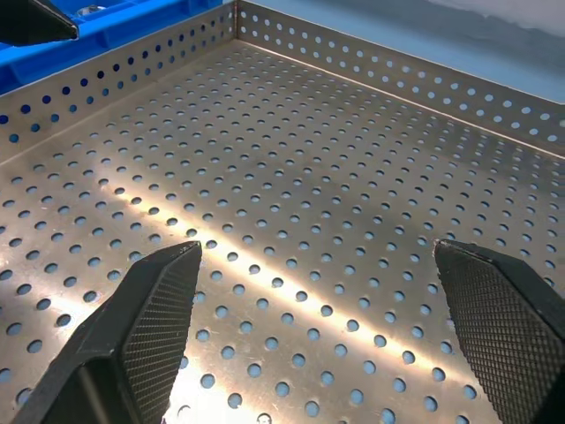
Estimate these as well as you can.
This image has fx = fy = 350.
**Question:** Point column 286, row 299 nearer to the lens than point column 282, row 394? Write 1 for yes and 0 for no.
**Answer:** 0

**Question:** Which of these is closer to the viewer: point column 133, row 94 or point column 319, row 348? Use a full sentence.
**Answer:** Depth-wise, of point column 133, row 94 and point column 319, row 348, the nearer is point column 319, row 348.

**Question:** which one is more distant point column 218, row 55 or point column 336, row 213
Use a full sentence.
**Answer:** Looking at point column 218, row 55 and point column 336, row 213, the one further back is point column 218, row 55.

**Question:** What's the z-distance of point column 274, row 89 from the camera? Give it in inches. Use a full sentence.
**Answer:** The z-distance from the camera to point column 274, row 89 is 14.3 in.

**Question:** Estimate the distance that separates point column 319, row 348 and point column 218, row 55. Give it in inches. Use a full sentence.
**Answer:** The 3D distance between point column 319, row 348 and point column 218, row 55 comes to 13.6 in.

